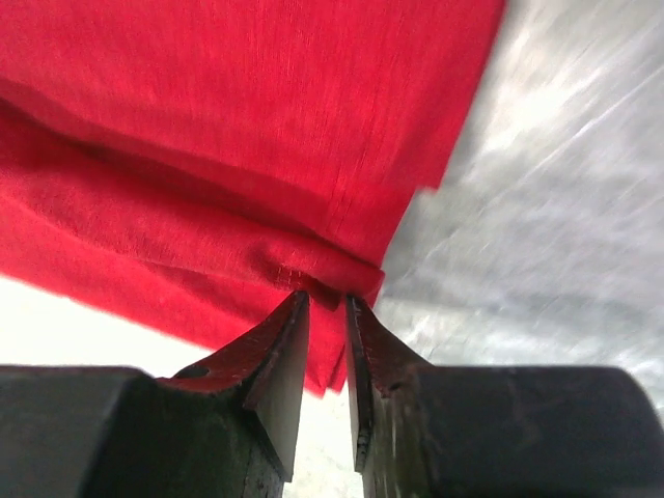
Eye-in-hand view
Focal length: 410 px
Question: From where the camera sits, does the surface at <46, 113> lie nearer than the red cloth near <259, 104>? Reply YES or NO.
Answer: NO

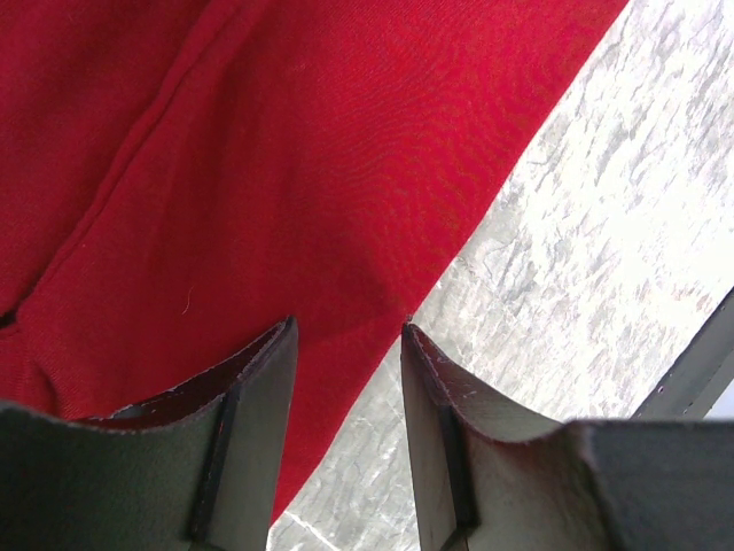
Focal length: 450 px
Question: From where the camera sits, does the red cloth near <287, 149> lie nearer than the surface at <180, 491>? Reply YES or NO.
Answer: NO

